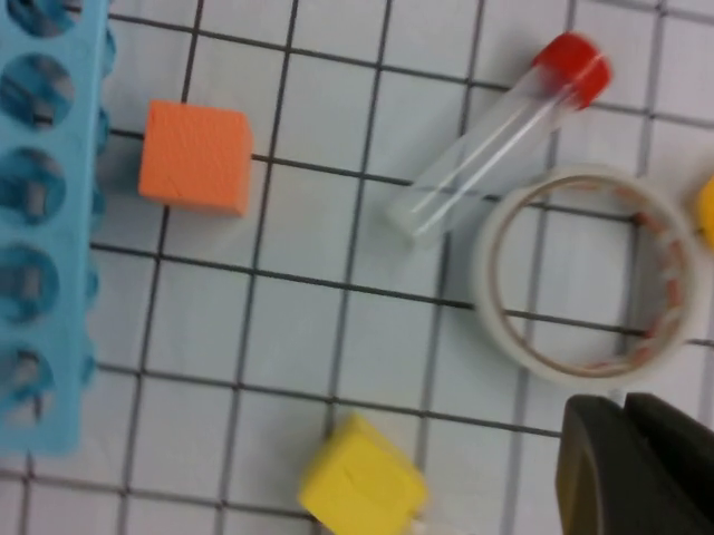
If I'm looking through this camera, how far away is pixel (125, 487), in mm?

285

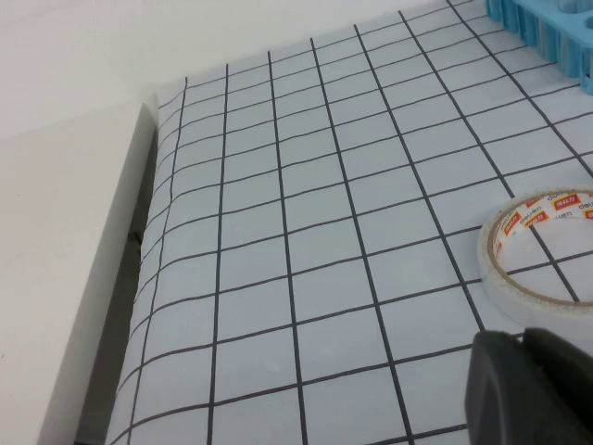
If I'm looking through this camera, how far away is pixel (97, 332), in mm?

409

